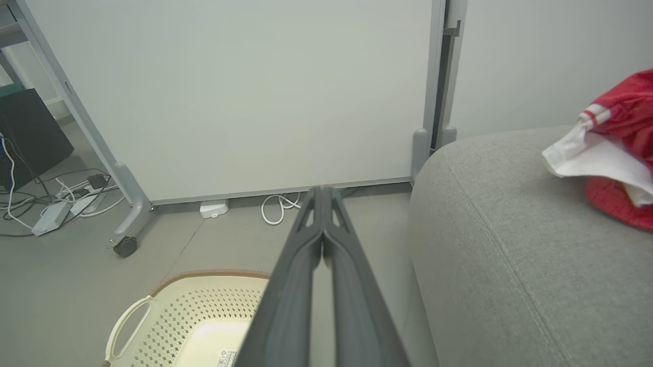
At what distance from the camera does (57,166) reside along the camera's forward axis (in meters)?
1.595

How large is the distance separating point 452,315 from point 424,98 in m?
0.541

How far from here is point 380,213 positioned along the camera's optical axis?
78.9 cm

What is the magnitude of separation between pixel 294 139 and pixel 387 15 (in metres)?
0.389

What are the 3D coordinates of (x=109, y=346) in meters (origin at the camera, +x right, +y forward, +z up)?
(-0.342, 0.376, -0.264)

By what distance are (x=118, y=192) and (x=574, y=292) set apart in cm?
149.5

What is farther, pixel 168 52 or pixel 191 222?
pixel 191 222

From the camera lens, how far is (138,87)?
2.171 feet

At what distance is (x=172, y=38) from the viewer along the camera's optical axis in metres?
0.592

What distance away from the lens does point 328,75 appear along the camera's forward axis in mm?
631

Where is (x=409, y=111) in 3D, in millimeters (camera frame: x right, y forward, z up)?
(233, 677, 191)

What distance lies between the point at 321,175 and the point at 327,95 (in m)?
0.254

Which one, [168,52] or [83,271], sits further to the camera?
[83,271]

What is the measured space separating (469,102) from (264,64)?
1.787ft

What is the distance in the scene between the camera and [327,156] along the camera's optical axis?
30.09 inches

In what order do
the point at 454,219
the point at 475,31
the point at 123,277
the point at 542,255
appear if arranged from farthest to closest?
the point at 123,277 → the point at 475,31 → the point at 454,219 → the point at 542,255

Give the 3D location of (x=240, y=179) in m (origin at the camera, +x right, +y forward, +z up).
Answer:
(-0.279, 0.825, 0.006)

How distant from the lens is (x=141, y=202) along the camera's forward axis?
86.7cm

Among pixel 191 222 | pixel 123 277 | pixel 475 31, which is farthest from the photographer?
pixel 191 222

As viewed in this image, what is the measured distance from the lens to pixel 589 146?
0.230 meters

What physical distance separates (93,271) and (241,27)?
0.849 metres

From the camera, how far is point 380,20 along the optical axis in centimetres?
55.9

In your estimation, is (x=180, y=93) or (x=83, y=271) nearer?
(x=180, y=93)
